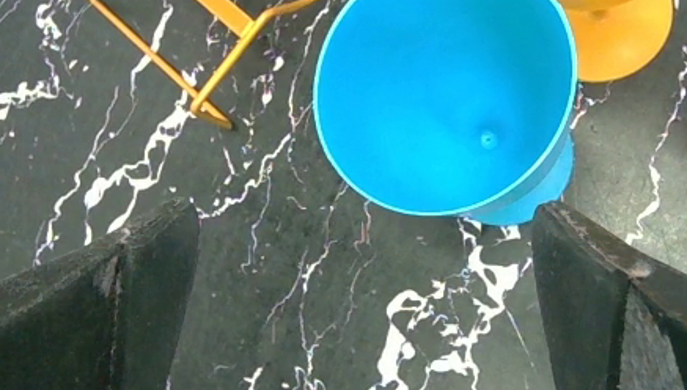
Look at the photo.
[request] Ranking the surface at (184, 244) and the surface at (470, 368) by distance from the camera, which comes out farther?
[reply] The surface at (470, 368) is further.
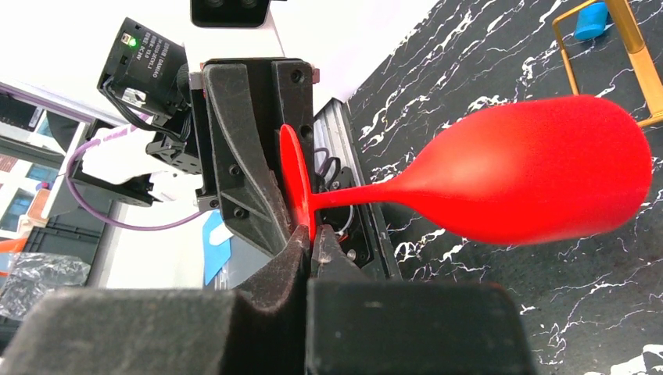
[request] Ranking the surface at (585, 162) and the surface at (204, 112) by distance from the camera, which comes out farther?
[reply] The surface at (204, 112) is further.
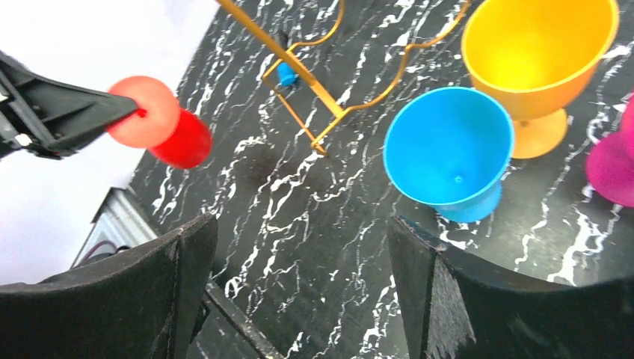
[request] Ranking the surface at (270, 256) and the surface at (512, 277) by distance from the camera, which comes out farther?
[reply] The surface at (270, 256) is further.
